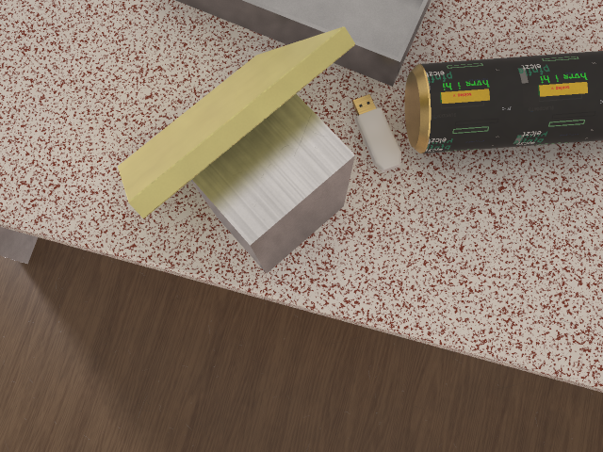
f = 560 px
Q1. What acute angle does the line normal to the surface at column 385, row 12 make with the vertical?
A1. 0°.

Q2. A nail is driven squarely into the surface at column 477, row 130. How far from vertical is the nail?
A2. 56°.

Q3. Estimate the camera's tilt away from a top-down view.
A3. 13°.

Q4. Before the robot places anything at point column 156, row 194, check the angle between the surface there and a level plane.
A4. 32°.

